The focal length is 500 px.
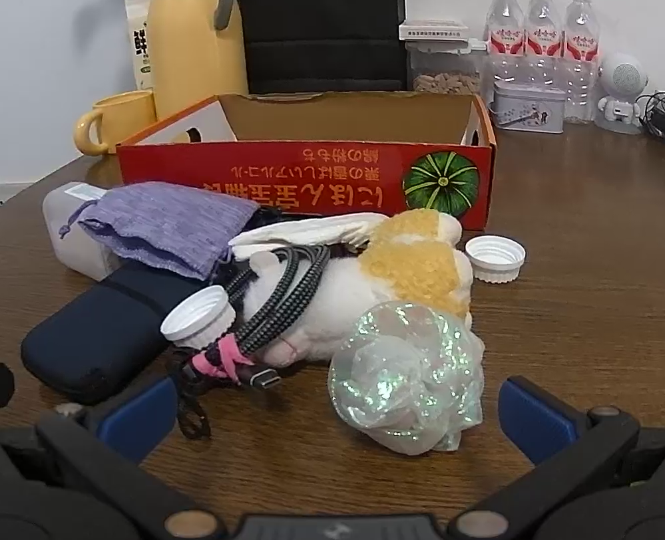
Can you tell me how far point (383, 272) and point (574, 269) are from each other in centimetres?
18.0

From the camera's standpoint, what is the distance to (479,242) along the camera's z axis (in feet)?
1.108

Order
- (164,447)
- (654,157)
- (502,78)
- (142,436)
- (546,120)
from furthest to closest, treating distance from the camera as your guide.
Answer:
(502,78) > (546,120) > (654,157) > (164,447) > (142,436)

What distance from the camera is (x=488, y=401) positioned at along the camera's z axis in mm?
230

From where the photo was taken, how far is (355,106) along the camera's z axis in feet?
1.893

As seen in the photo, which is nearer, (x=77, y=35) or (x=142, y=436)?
(x=142, y=436)

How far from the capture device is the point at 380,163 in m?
0.373

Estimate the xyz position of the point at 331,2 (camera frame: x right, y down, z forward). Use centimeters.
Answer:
(-0.2, -40.3, 66.9)

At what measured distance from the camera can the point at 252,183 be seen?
40.4 cm

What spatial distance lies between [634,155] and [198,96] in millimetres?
611

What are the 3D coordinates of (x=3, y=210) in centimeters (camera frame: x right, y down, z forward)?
(-41.0, -7.3, 51.6)

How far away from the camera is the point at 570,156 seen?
0.568 meters

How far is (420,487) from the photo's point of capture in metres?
0.190

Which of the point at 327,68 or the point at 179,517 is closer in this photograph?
the point at 179,517

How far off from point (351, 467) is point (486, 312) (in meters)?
0.139

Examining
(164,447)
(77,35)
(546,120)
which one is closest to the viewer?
(164,447)

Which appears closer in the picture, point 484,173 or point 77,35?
point 484,173

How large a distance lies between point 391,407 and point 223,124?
1.699 ft

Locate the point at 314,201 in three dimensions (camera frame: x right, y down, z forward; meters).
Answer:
(-0.015, -0.056, 0.402)

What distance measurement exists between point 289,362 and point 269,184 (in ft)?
0.656

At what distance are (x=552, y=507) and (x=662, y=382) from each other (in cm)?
22.7

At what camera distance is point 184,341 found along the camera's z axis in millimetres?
250

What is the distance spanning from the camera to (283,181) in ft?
1.304
